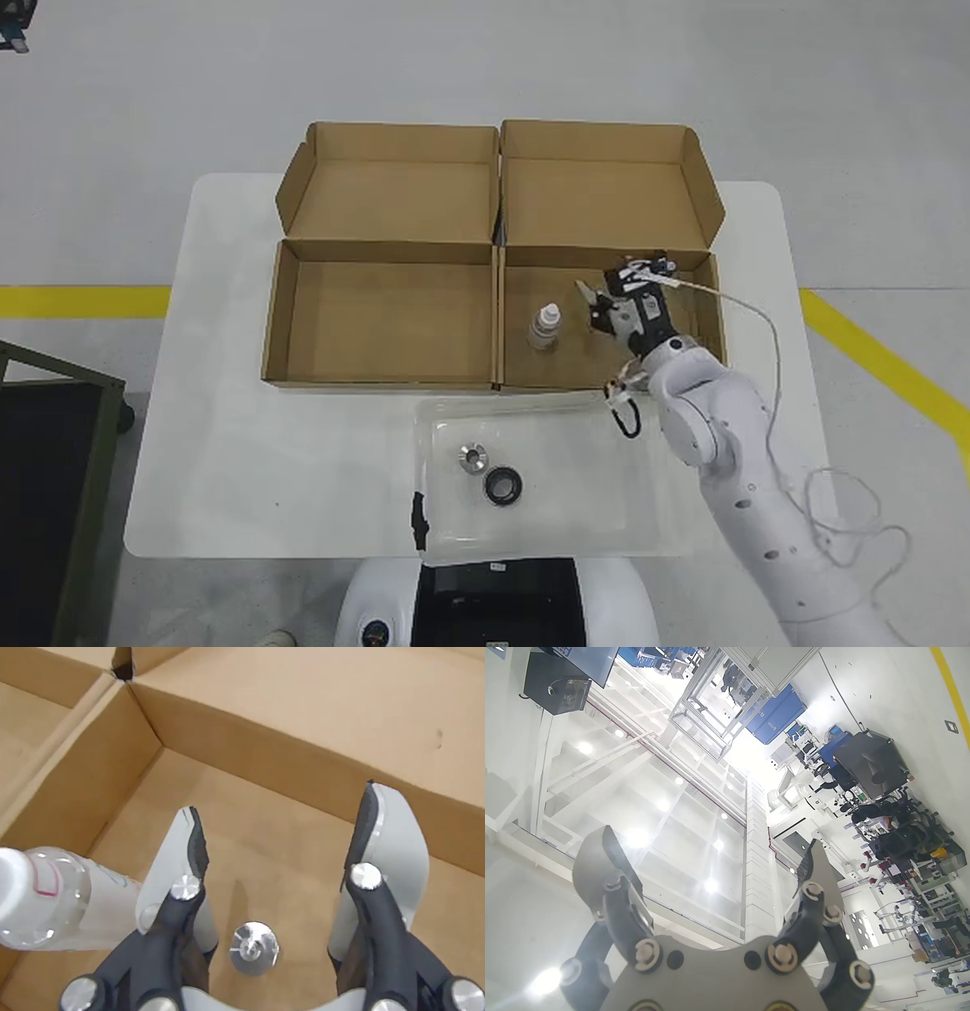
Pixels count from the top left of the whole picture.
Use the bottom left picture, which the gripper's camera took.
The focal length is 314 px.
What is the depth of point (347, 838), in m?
0.217
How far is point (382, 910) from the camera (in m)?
0.079
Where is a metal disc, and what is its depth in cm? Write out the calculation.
Pixel: (255, 947)
Opposite edges: (247, 974), (261, 923)
Apparent span = √((261 − 247)² + (974 − 923)²) = 53 px
True span ≈ 2.4 cm
Depth = focal length × true span / apparent span = 314 × 2.4 / 53 = 14.2 cm
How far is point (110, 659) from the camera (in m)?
0.206
